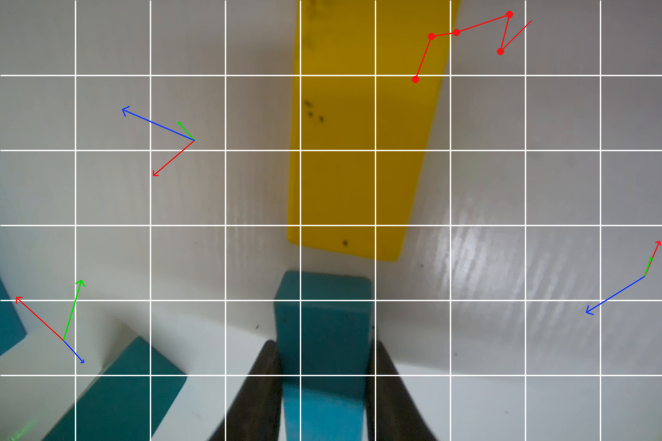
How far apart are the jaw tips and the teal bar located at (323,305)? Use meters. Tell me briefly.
The distance from the fingertips to the teal bar located at (323,305) is 0.032 metres.

